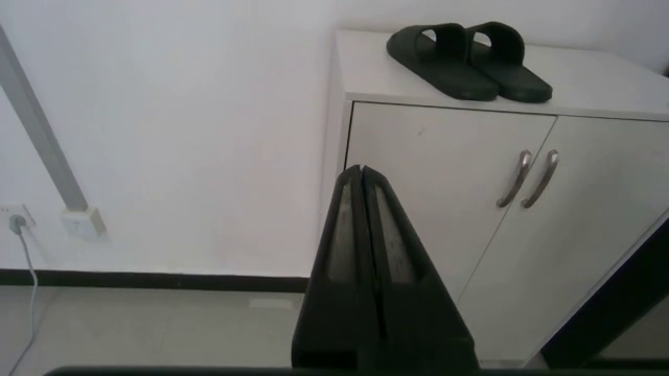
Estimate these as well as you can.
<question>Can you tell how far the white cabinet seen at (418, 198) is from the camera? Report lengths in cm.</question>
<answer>The range from the camera to the white cabinet seen at (418, 198) is 43.9 cm.</answer>
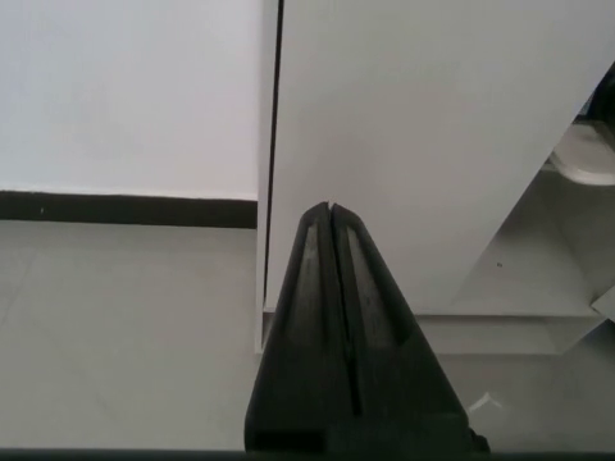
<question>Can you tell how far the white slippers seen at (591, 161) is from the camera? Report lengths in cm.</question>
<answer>The range from the camera to the white slippers seen at (591, 161) is 36.6 cm.</answer>
